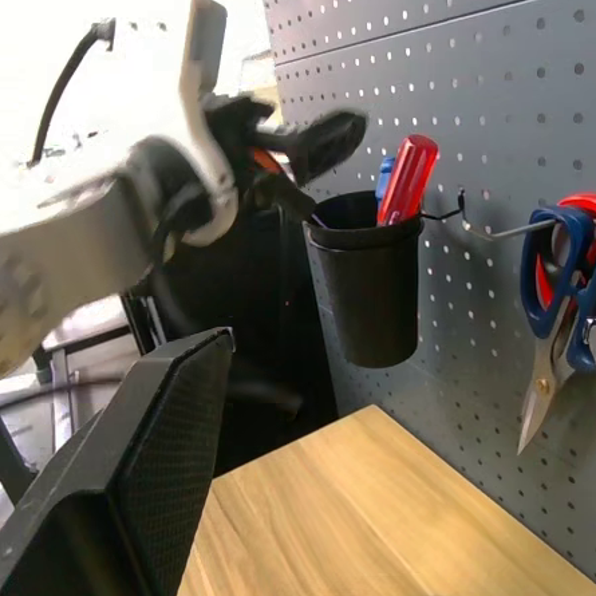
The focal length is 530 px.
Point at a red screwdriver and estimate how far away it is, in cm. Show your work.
Pixel: (410, 176)
Opposite edges: (394, 224), (423, 135)
Size in the image = sqrt((423 - 394)^2 + (224 - 135)^2) = 94 px
Physical size: about 5.9 cm
Depth = focal length * physical size / size in the image = 530 * 5.9 / 94 = 33.3 cm
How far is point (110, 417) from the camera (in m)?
0.07
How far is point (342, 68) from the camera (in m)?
0.45
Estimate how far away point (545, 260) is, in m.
0.29
